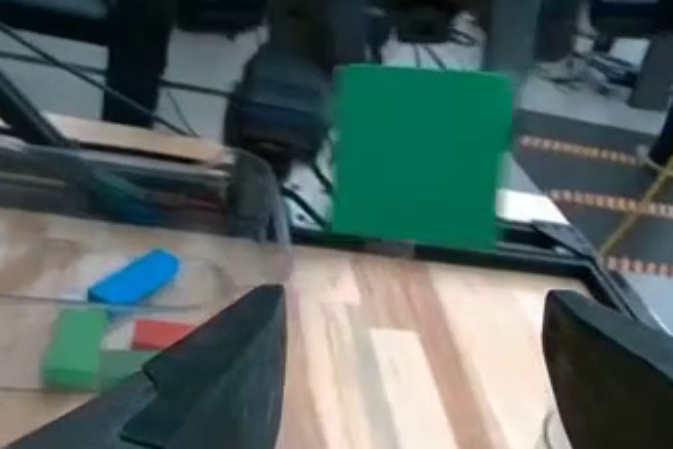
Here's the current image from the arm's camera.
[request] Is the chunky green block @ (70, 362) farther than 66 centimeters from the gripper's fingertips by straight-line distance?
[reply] No
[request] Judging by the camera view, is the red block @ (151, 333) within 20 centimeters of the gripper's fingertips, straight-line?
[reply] No
